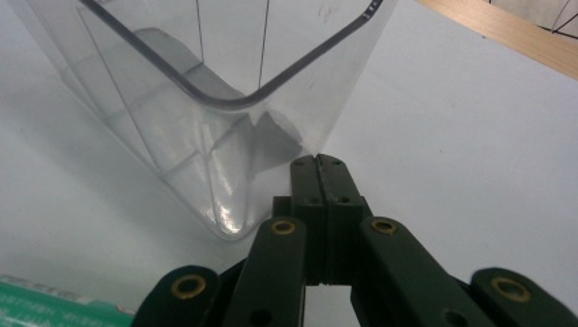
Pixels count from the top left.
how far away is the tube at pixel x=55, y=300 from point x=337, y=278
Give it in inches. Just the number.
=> 3.2
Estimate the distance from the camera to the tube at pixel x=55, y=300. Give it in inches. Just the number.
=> 3.3
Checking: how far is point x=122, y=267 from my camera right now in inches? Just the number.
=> 4.3
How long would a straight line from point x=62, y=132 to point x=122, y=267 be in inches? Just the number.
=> 2.7
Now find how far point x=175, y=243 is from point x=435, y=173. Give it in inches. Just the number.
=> 5.1
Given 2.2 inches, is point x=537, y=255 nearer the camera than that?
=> no
